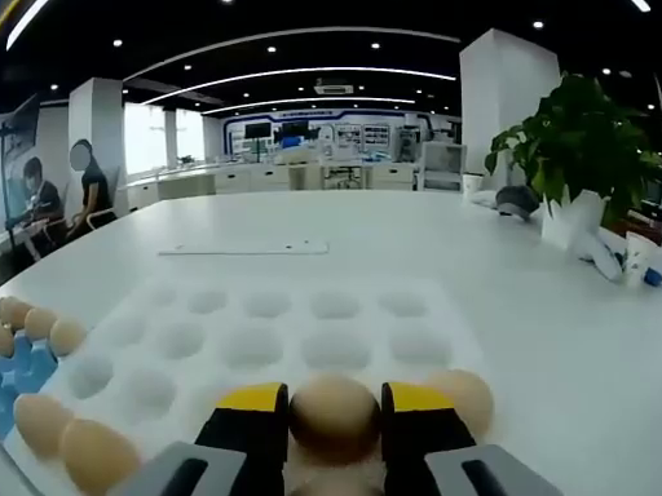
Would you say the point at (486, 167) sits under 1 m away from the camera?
yep

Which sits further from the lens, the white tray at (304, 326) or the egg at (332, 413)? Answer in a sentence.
Of the egg at (332, 413) and the white tray at (304, 326), the more remote from the camera is the white tray.

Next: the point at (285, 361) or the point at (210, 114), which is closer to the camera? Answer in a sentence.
Of the point at (285, 361) and the point at (210, 114), the one in front from the camera's view is the point at (285, 361).

